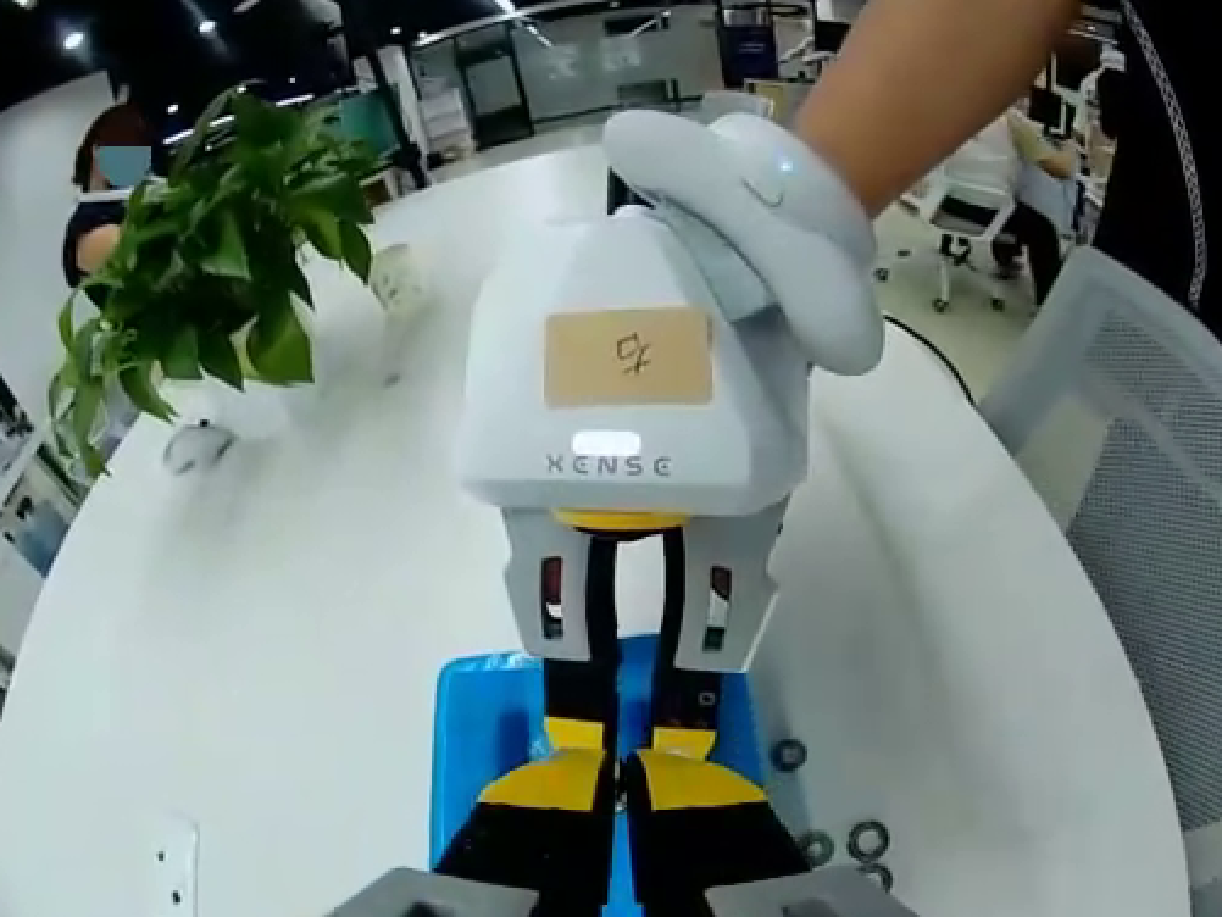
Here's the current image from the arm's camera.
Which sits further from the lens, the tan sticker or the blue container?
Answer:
blue container
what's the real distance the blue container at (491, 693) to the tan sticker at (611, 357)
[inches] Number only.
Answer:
7.1
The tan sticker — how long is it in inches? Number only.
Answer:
1.0
